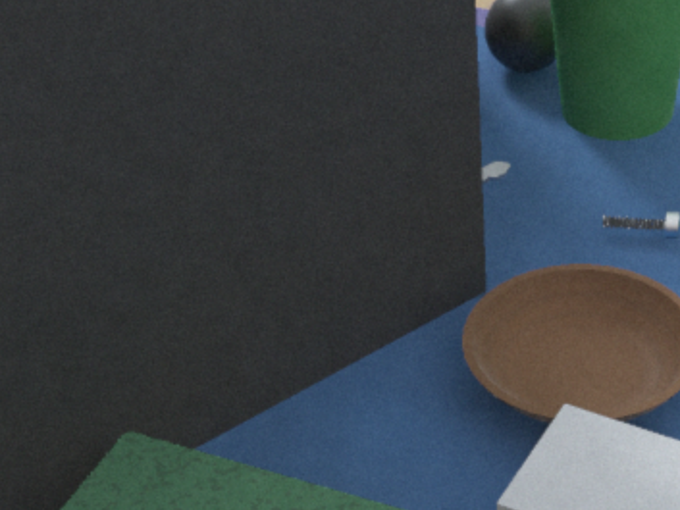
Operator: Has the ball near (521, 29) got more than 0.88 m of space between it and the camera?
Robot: No.
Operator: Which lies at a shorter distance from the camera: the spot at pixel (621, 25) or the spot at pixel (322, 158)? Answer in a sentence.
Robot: The nearer one is the spot at pixel (322, 158).
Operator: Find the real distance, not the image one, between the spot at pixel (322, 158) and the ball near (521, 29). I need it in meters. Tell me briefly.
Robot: Straight line: 0.196 m.
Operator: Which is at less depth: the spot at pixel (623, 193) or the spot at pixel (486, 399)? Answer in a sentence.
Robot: Pretty sure it's the spot at pixel (486, 399).
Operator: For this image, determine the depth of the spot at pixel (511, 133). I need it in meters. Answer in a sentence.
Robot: I'd estimate 0.584 m.
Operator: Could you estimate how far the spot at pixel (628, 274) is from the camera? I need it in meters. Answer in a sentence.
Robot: The camera is 0.477 m from the spot at pixel (628, 274).
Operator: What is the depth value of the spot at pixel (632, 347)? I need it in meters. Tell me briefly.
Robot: Looks like 0.467 m.
